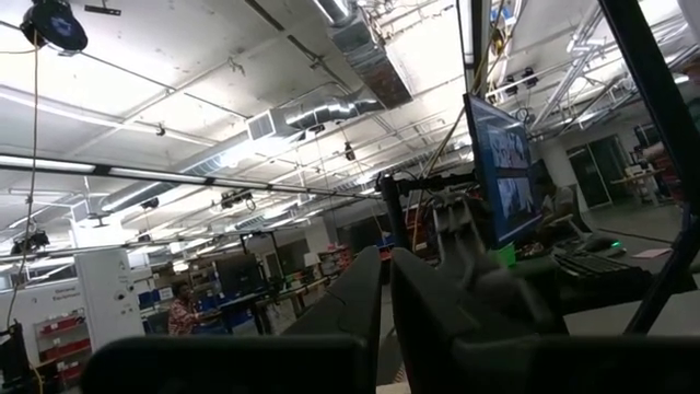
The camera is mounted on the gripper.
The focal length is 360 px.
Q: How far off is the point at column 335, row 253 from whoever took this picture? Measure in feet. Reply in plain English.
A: The point at column 335, row 253 appears at a camera distance of 16.0 feet.
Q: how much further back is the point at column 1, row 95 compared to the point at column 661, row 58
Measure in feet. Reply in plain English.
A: The extra depth of the point at column 1, row 95 over the point at column 661, row 58 is 5.8 feet.
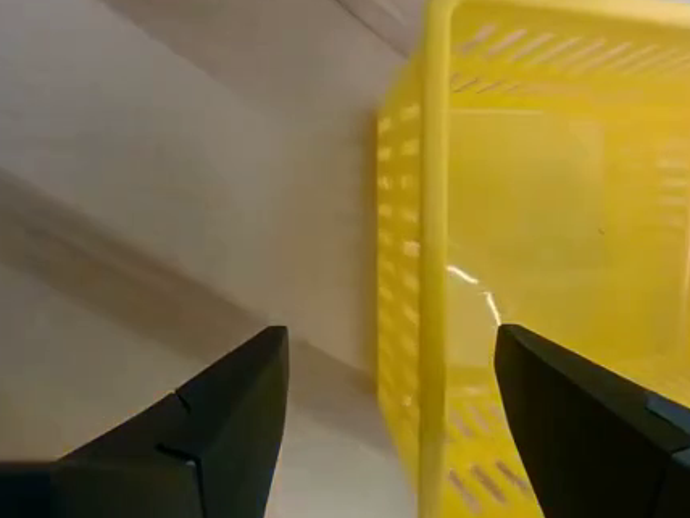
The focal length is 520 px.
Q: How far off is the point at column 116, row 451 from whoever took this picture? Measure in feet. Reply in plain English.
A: The point at column 116, row 451 appears at a camera distance of 0.2 feet.
